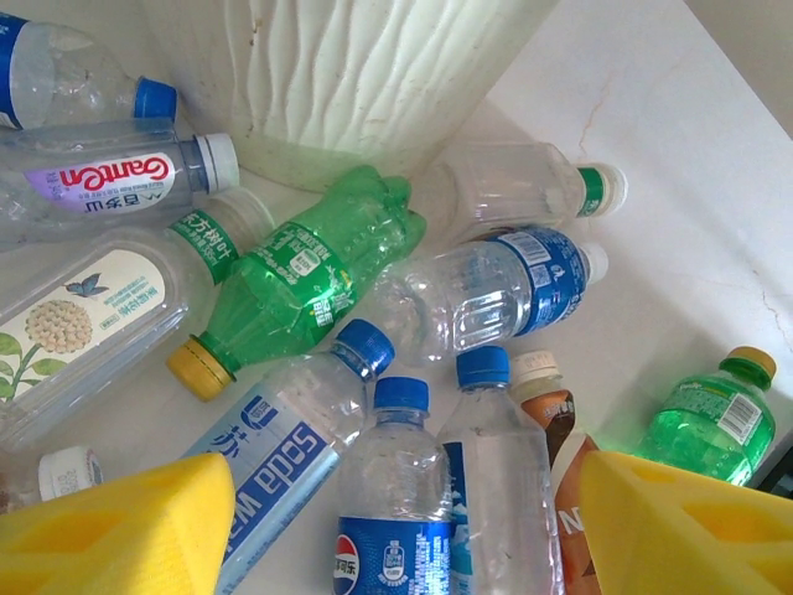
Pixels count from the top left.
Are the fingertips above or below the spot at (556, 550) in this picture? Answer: above
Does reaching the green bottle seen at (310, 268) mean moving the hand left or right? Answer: left
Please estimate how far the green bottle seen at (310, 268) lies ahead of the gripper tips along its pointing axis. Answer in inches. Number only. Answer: 5.9
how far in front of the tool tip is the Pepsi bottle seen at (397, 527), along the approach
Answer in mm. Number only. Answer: 81
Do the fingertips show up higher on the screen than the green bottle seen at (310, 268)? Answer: no
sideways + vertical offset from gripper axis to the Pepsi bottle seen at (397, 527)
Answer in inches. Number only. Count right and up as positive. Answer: [-0.1, -4.5]
